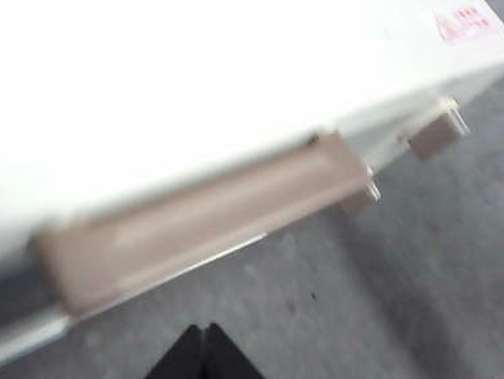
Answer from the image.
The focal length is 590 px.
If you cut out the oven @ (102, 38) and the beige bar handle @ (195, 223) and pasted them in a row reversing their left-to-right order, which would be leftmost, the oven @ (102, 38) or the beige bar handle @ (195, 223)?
the beige bar handle
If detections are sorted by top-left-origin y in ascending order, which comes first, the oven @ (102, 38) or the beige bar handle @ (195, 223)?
the oven
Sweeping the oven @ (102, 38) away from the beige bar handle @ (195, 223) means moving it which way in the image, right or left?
left
